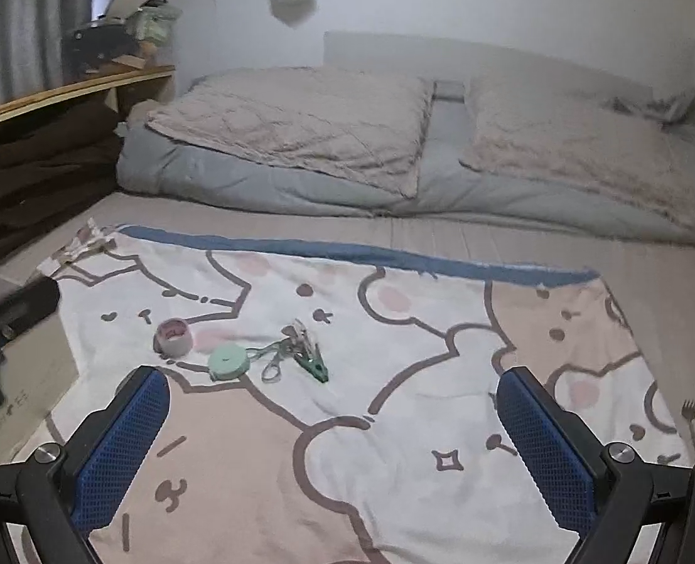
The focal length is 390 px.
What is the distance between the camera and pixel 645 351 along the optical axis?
0.436m

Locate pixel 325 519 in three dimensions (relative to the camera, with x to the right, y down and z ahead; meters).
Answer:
(-0.016, 0.195, 0.276)

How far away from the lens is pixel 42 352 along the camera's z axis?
0.319m

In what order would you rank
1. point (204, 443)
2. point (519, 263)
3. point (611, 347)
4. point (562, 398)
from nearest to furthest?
1. point (204, 443)
2. point (562, 398)
3. point (611, 347)
4. point (519, 263)

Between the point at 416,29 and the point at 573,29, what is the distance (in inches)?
20.75

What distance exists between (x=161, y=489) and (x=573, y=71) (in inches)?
55.30

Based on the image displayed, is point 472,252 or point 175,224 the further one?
point 175,224

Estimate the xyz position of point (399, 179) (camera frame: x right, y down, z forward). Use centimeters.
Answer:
(11.5, -22.5, 82.6)

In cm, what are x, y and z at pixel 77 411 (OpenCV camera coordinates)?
(-30.0, 15.1, 34.1)

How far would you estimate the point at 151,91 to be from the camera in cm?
112.2

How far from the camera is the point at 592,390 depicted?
0.380 meters

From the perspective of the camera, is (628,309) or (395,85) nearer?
(628,309)

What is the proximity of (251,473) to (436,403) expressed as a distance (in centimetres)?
20.0

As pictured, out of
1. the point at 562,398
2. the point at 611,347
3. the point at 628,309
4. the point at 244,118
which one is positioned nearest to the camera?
the point at 562,398

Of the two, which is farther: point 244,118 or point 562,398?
point 244,118

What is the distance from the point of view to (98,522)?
60 mm

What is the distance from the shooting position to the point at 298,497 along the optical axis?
11.56 inches

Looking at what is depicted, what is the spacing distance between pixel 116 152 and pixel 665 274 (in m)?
1.312

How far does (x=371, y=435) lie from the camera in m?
0.356

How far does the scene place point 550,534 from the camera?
0.244 meters

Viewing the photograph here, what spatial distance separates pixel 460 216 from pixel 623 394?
55.6 centimetres

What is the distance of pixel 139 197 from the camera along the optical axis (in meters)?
0.874

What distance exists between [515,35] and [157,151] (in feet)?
3.577
